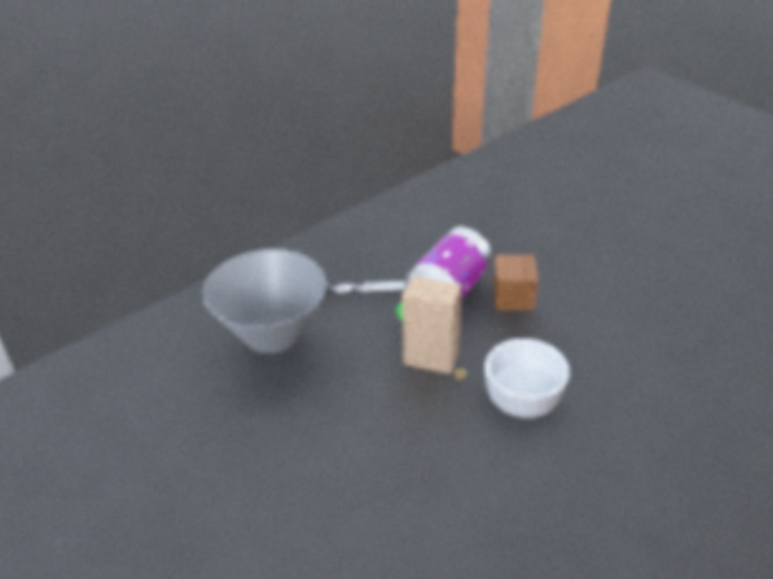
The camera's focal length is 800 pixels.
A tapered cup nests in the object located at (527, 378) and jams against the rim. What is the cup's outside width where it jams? Approximately 7.8 cm
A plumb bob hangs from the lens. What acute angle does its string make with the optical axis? Approximately 50 deg
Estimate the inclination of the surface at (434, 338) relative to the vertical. Approximately 0 deg
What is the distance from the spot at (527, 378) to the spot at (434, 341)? Approximately 10.9 cm
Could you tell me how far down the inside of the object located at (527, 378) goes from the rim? Approximately 3.0 cm
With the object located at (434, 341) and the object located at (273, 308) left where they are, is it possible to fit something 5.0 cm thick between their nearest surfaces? Yes
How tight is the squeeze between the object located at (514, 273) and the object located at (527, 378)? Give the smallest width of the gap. Approximately 8.4 cm
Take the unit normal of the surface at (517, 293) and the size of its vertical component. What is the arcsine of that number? Approximately 2 deg
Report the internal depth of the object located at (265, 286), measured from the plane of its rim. Approximately 6.8 cm
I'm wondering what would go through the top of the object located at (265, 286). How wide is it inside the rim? Approximately 12.7 cm
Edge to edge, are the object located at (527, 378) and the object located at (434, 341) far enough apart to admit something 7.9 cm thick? No
